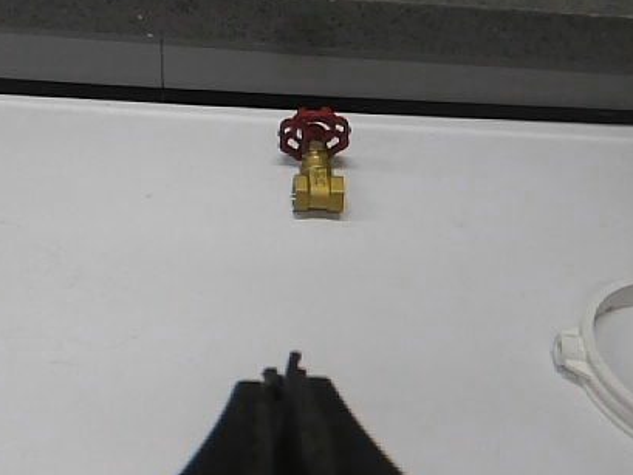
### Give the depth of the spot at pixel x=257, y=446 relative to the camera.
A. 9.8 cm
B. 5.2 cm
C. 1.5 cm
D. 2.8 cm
A.

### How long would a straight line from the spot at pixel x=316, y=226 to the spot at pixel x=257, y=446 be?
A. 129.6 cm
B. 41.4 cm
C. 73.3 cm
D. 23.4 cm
B.

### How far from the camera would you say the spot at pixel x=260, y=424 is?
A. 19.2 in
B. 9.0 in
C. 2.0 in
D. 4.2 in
D.

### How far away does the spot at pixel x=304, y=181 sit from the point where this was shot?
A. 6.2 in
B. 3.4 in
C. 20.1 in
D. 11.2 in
C.

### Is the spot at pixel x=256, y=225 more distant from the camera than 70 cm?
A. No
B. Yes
A.

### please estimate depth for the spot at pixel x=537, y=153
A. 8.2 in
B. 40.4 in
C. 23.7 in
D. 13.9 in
C.

